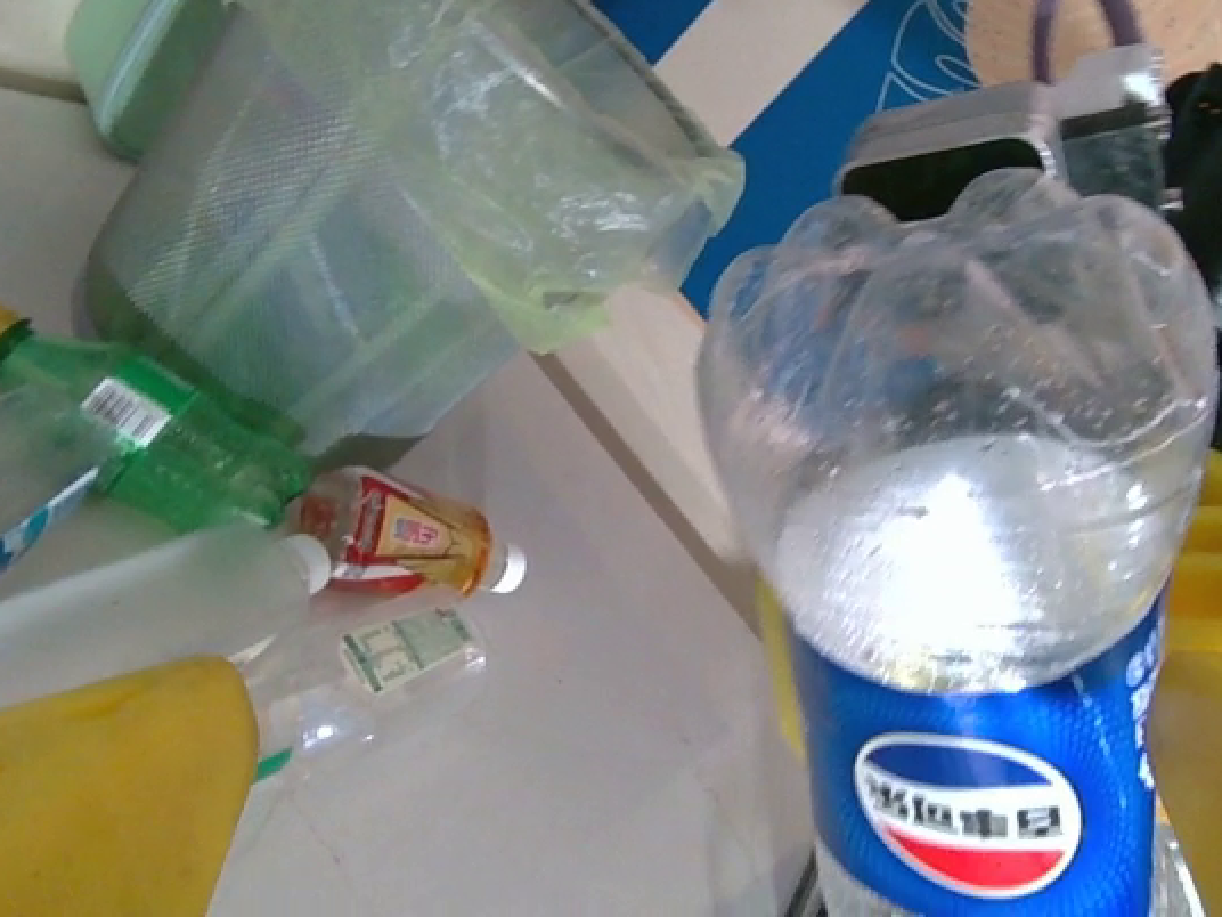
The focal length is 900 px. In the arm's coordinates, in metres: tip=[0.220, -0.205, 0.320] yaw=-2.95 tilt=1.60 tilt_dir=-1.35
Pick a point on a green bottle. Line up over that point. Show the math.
Green bottle: at (192, 466)
Where the gripper would land: below the picture
Error right in the picture ≈ -0.084 m
Error up in the picture ≈ 0.283 m
Picture right, in the arm's axes = (cos(yaw), sin(yaw)) = (cos(-2.95), sin(-2.95)) = (-0.982, -0.190)
Picture up, in the arm's axes = (-sin(yaw), cos(yaw)) = (0.190, -0.982)
Move = error right × picture right + error up × picture up = -0.084 × (-0.982, -0.190) + 0.283 × (0.190, -0.982) = (0.136, -0.262) m
Goal = tip + move = (0.220, -0.205) + (0.136, -0.262) = (0.356, -0.467) m
Distance to move = √(0.136² + (-0.262)²) = 0.295 m
Already lined up (within 0.02 m)? 0.295 ≥ 0.02, so no
